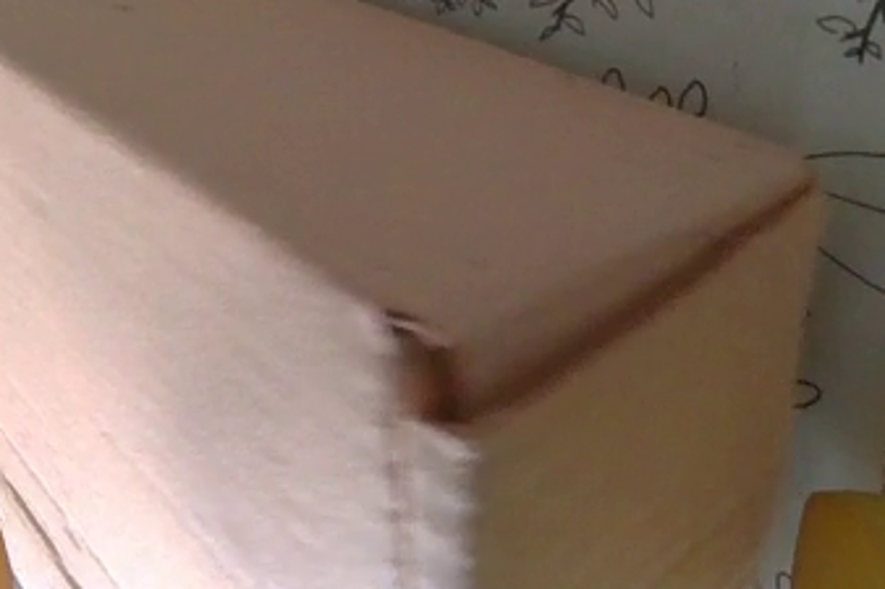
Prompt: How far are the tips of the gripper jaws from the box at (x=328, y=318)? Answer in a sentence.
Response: It's 0.033 m.

